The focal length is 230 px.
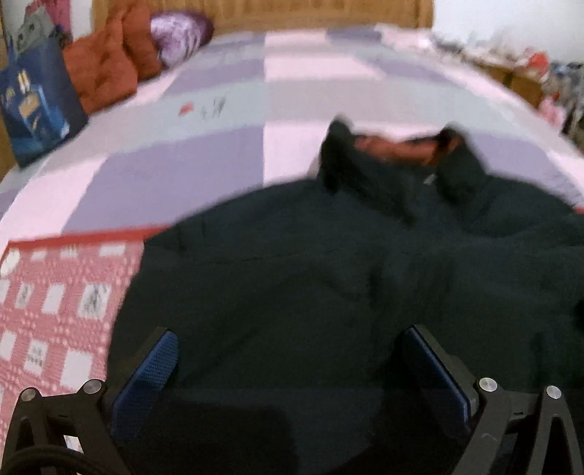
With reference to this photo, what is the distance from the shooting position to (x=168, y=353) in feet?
0.291

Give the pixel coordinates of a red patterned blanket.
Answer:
[54, 303]

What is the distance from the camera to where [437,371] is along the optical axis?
63 mm

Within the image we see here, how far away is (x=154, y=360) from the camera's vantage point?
0.075 metres

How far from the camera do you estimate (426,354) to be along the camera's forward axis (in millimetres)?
73

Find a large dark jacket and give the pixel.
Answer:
(328,274)

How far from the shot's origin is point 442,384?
2.28 inches

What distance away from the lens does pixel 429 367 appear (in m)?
0.069
